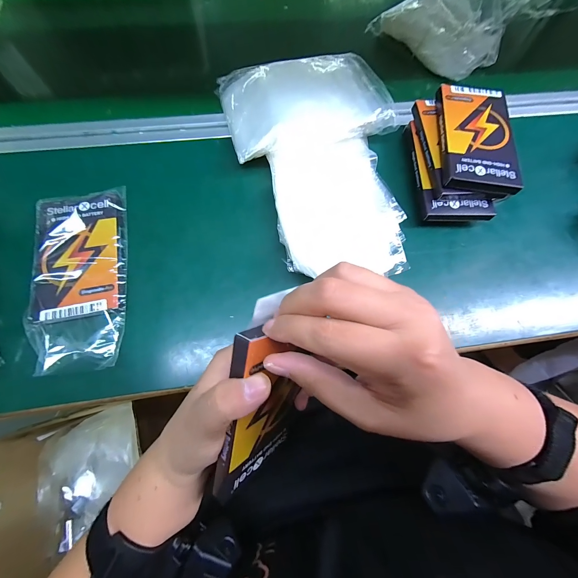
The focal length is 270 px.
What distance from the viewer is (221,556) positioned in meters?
0.188

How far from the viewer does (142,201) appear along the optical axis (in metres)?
0.312

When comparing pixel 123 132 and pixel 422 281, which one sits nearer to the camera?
pixel 422 281

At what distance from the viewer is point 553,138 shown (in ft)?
1.224

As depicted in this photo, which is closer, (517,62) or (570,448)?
(570,448)

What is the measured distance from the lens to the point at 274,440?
220 mm

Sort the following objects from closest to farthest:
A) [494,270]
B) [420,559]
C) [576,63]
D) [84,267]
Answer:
[420,559]
[84,267]
[494,270]
[576,63]

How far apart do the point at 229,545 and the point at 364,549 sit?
99 millimetres

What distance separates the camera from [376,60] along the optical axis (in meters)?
0.436

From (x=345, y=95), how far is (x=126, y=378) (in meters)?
0.405

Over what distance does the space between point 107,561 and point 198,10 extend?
0.810 metres

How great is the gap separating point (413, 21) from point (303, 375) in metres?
0.497

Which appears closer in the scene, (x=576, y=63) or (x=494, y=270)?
(x=494, y=270)

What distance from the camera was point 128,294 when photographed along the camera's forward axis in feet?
0.891

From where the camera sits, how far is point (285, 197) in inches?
12.01

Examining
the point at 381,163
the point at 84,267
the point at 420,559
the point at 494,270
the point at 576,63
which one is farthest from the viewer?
the point at 576,63

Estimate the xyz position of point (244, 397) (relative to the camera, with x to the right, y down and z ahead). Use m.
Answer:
(-0.024, 0.059, 0.146)

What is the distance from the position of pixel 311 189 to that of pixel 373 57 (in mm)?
306

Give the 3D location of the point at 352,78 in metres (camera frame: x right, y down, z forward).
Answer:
(0.078, -0.257, 0.327)

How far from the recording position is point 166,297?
0.287m

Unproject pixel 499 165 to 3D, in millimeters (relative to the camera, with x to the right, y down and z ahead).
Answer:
(222, -131, 283)

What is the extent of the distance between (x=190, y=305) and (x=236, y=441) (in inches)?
6.31

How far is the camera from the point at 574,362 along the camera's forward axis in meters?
0.680
